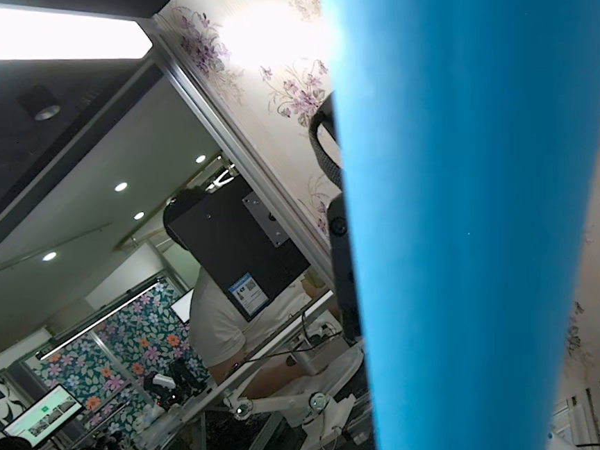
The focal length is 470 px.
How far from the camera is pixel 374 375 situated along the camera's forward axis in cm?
7.5

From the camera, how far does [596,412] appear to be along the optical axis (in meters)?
0.691

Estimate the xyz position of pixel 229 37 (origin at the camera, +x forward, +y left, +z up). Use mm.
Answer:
(819, 104, 287)

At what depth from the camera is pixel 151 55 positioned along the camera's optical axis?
798 mm

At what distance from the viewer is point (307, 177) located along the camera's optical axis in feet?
2.766

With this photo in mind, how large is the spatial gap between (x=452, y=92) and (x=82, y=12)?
732mm

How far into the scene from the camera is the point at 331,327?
105.4 centimetres

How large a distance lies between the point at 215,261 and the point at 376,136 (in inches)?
37.06

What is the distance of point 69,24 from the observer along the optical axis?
0.674m

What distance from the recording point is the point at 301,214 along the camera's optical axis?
85.9 cm

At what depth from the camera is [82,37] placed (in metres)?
0.682

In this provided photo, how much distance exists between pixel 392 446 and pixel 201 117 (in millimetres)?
815

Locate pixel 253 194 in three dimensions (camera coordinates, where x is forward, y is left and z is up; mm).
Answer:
(1003, 79, 59)

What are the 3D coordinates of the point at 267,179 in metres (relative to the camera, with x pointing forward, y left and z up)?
(0.846, 0.045, 0.073)

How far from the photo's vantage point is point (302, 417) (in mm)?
1559

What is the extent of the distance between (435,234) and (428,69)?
0.020 m

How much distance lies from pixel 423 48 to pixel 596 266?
804mm
